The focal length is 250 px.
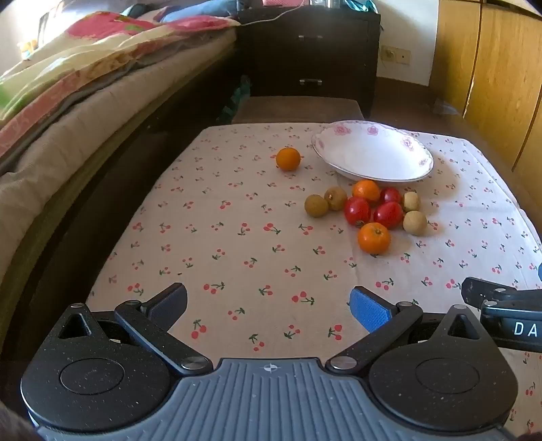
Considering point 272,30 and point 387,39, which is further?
point 387,39

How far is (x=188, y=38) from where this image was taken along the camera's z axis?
47.5cm

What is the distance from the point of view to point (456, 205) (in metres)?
0.277

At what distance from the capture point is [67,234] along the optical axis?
0.685ft

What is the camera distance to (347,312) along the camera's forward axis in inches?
7.93

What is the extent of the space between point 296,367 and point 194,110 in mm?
588

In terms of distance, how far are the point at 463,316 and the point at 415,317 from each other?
2.2cm

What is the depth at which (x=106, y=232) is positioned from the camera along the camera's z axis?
0.886ft

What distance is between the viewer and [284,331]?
0.634 feet

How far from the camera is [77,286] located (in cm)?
21.6

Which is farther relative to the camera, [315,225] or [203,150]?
[203,150]

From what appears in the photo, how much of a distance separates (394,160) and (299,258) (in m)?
0.233

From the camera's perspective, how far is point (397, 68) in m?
1.082

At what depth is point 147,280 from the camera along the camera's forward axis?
0.744ft

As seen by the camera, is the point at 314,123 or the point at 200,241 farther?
the point at 314,123

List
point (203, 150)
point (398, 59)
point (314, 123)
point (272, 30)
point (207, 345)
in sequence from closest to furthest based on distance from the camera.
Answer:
point (207, 345) → point (203, 150) → point (314, 123) → point (272, 30) → point (398, 59)

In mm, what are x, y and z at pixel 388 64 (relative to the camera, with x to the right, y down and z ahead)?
(657, -918, 1076)

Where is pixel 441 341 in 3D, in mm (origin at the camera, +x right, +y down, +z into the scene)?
(54, 35, 60)

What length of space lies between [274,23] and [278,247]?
3.073 ft

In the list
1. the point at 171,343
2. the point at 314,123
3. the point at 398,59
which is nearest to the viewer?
the point at 171,343

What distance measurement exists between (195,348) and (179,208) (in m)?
0.176

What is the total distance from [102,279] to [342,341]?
9.55 inches

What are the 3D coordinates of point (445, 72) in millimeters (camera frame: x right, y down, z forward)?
(906, -813, 882)
